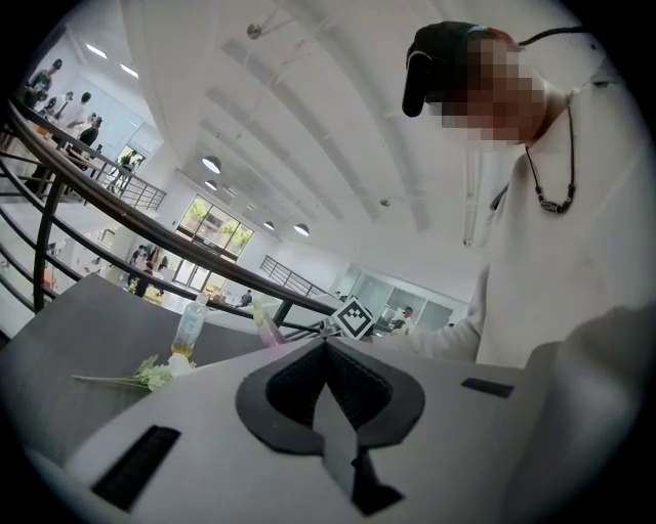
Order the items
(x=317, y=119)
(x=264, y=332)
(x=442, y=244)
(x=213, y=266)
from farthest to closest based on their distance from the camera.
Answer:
(x=442, y=244) > (x=317, y=119) > (x=213, y=266) > (x=264, y=332)

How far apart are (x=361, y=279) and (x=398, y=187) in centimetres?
373.2

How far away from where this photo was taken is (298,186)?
457.9 centimetres

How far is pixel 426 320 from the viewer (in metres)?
3.997

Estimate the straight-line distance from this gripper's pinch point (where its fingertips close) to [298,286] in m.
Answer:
5.745

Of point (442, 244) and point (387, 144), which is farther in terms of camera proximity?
point (442, 244)

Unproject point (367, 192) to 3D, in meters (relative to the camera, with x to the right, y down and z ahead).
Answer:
(1.046, -1.730, 3.662)

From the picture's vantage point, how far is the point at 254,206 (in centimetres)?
598.0

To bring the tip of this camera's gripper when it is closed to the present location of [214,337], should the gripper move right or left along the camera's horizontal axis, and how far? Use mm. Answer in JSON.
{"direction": "left", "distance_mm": 461}

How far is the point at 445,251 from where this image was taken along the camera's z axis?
3.061m

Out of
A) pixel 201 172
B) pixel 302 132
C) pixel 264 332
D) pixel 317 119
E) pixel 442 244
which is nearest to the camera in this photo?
pixel 264 332

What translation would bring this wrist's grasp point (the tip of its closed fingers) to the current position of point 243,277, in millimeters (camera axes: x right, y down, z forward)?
(-421, 30, 613)

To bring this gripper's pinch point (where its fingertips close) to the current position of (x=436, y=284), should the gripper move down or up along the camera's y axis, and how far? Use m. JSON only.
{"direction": "down", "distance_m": 0.449}

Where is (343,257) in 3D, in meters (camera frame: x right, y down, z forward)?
(0.581, -0.127, 4.999)

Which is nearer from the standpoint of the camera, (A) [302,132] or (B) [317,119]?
(B) [317,119]

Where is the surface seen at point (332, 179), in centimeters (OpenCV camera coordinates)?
(17.5, -215.1, 379.7)

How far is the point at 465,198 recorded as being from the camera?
180.4 cm

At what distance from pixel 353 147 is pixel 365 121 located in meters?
0.674

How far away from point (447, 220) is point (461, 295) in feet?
5.252

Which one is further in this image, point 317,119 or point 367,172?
point 367,172

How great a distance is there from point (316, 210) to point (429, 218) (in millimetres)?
3780

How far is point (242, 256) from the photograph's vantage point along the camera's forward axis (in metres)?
6.643

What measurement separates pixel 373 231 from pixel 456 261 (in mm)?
2464

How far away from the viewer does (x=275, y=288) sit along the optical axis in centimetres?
86.3

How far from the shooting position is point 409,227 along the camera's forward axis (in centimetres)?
384.6

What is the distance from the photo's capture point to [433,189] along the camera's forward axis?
240.0 cm

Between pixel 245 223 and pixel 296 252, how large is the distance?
9.080ft
